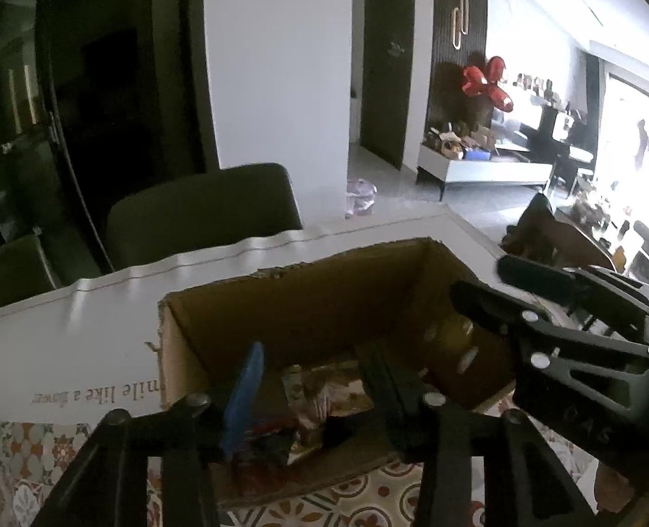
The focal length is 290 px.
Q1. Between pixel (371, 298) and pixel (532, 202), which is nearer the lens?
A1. pixel (371, 298)

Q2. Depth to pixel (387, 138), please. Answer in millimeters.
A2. 2774 millimetres

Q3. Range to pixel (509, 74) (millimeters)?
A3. 1905 millimetres

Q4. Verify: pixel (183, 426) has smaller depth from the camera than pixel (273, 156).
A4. yes

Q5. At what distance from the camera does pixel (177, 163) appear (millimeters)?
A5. 1168 millimetres

